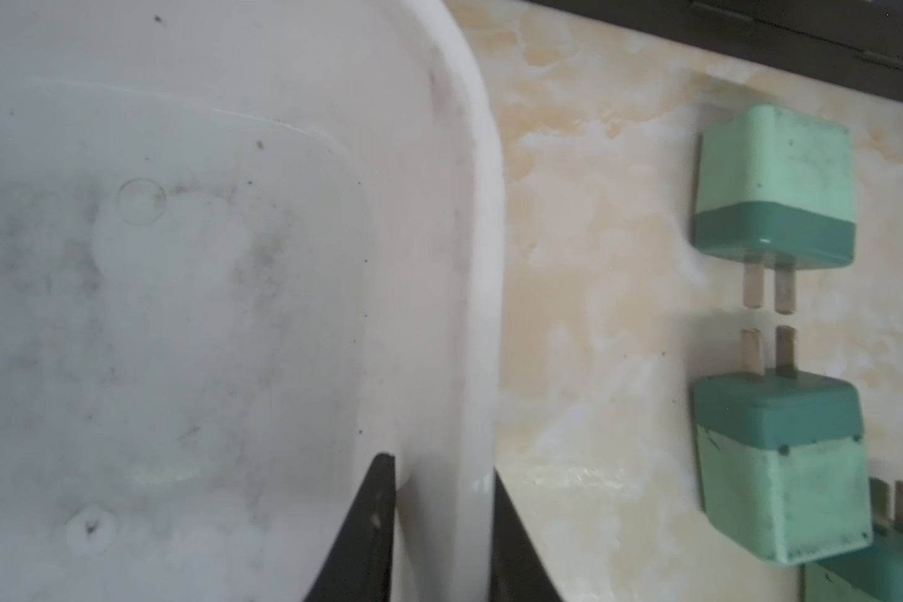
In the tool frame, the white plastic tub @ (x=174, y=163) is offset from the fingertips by 7 cm left, 5 cm up and 5 cm forward.
